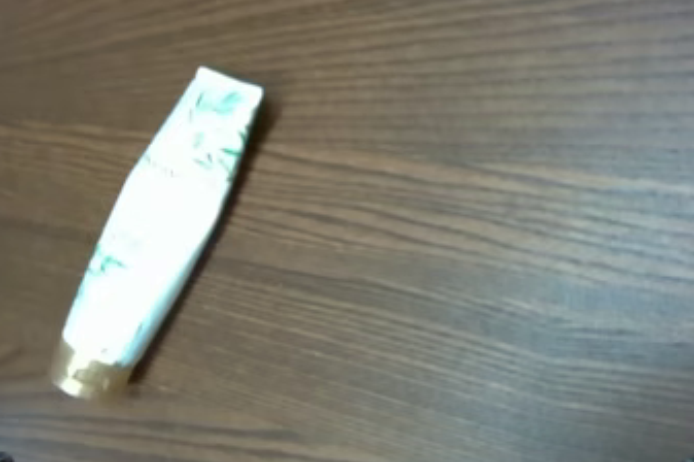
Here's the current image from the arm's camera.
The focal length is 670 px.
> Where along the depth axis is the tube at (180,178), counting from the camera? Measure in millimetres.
Close to 398 millimetres.
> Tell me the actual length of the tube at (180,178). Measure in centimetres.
21.1 centimetres end to end.
